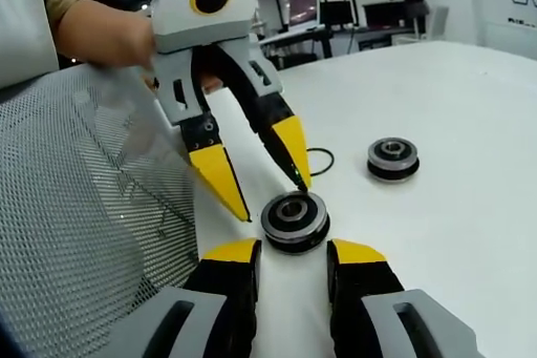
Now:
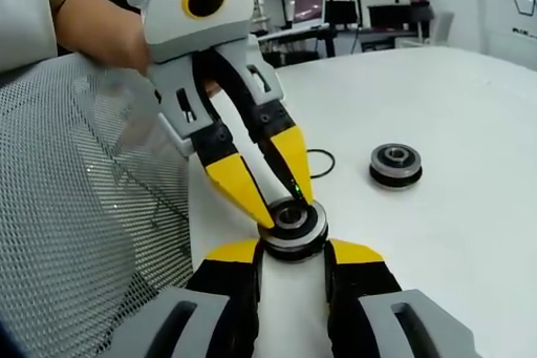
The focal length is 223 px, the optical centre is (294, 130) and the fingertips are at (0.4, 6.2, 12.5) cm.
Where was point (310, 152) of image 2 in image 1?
[310, 151]
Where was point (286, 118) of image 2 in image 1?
[286, 108]
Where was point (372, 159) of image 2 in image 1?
[369, 153]
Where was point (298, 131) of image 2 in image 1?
[297, 121]
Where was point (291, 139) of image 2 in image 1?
[291, 127]
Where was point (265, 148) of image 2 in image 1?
[266, 136]
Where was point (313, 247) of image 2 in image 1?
[315, 239]
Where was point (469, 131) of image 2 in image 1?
[466, 122]
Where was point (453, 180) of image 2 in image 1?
[452, 171]
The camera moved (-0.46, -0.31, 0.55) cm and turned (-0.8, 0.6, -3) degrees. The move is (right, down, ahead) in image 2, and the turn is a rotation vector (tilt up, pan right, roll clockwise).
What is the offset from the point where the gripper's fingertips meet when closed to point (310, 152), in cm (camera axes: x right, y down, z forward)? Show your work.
Match in image 1: (310, 151)
Lens distortion: small
With the camera's turn undone = (310, 151) rotated by (0.8, -0.6, 3) degrees = (307, 149)
Shift in x = 307 - 310 = -3 px, too small to triangulate
Estimated depth ≈ 22.1 cm
Right of the camera = (x - centre x) * depth / focal length = (310 - 294) * 22.1 / 223 = 1.6 cm
Down from the camera = (y - centre y) * depth / focal length = (152 - 130) * 22.1 / 223 = 2.2 cm
Offset = (right, down, depth) - fingertips = (1.6, 2.2, 22.1) - (0.4, 6.2, 12.5) = (1.2, -4.0, 9.6) cm
If I closed now, would that point be between the fingertips? no
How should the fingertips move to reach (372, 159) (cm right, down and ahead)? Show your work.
Match in image 1: (369, 153)
Lens distortion: small
With the camera's turn undone = (369, 153) rotated by (0.8, -0.6, 3) degrees = (365, 154)
Shift in x = 365 - 372 = -7 px, too small to triangulate
Estimated depth ≈ 16.6 cm
Right of the camera ≈ 6.2 cm
Down from the camera ≈ 2.2 cm
Offset = (right, down, depth) - fingertips = (6.2, 2.2, 16.6) - (0.4, 6.2, 12.5) = (5.8, -4.0, 4.1) cm
If I closed now, would that point be between the fingertips? no
